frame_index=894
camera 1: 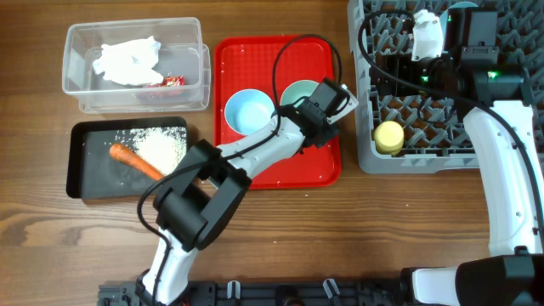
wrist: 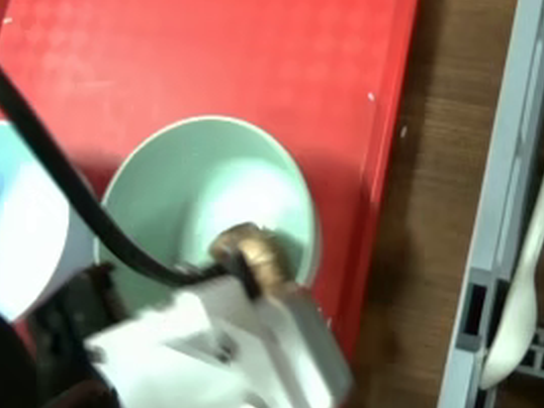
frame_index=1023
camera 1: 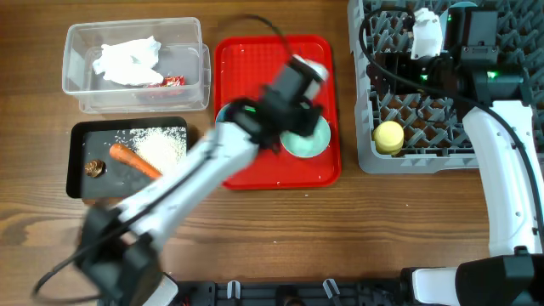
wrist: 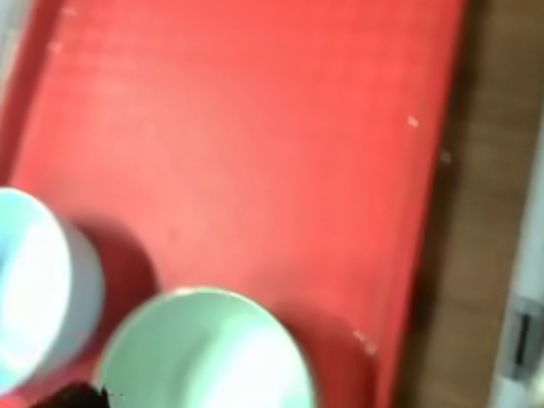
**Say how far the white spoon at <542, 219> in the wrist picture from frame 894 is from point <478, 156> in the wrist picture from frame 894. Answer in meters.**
0.056 m.

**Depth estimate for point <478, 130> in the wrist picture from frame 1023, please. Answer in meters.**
0.344 m.

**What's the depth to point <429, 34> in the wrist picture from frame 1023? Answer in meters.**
0.363 m.

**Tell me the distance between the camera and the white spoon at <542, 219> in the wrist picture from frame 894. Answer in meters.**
0.290 m.

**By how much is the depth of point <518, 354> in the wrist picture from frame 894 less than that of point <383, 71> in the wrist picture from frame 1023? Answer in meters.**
0.107 m.

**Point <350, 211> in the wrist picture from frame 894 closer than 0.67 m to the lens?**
Yes.

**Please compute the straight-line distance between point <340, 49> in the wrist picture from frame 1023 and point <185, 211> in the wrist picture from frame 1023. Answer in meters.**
0.135 m.

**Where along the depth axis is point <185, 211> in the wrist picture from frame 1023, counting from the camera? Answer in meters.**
0.406 m.

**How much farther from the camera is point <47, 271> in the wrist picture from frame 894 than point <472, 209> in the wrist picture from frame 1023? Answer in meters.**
0.067 m.

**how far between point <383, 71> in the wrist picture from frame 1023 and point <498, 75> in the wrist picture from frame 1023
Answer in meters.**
0.065 m.

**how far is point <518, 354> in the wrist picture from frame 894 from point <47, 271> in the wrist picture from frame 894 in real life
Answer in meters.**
0.272 m.

